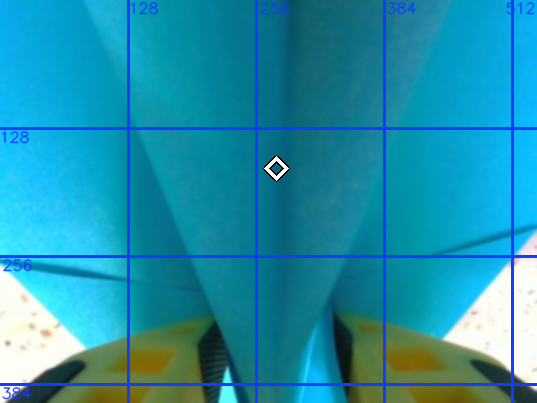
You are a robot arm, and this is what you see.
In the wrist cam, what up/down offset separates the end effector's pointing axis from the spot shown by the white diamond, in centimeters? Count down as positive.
-5.1
